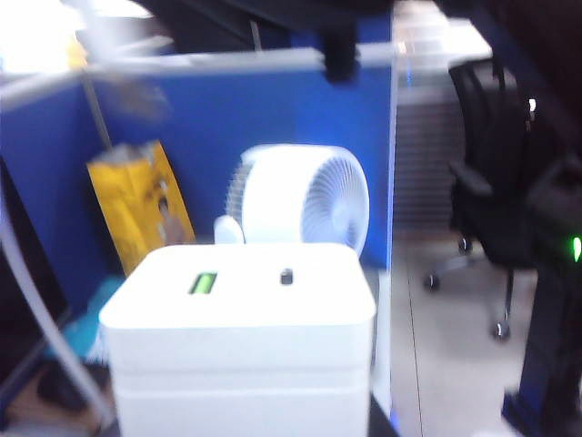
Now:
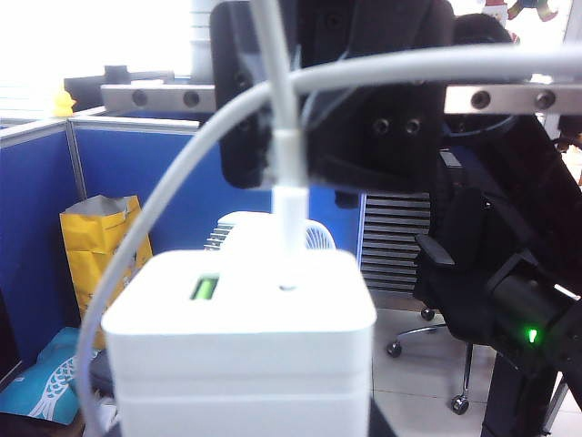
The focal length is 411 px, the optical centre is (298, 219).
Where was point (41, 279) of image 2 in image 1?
[79, 231]
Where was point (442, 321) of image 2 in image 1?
[480, 251]
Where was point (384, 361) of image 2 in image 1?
[421, 296]
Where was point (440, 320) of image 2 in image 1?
[478, 249]
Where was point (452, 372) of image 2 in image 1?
[492, 301]
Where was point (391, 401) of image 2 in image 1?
[430, 328]
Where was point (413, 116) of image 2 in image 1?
moved
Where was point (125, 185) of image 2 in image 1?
[146, 131]
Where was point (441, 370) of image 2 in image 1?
[480, 298]
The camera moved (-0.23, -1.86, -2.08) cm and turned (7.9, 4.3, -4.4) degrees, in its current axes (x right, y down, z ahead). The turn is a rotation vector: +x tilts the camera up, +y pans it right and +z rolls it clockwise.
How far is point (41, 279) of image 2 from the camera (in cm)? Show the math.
In image 1: (79, 231)
Lens distortion: small
With the camera's turn undone = (79, 231) rotated by (-7.9, -4.3, 4.4) degrees = (32, 271)
Parallax in x = 32 − 41 = -9 px, too small to triangulate
Estimated depth ≈ 80.7 cm
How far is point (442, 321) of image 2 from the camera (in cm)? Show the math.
In image 1: (480, 251)
Lens distortion: small
With the camera's turn undone = (480, 251) rotated by (-7.9, -4.3, 4.4) degrees = (443, 320)
Parallax in x = 443 − 442 = 1 px, too small to triangulate
Estimated depth ≈ 246.5 cm
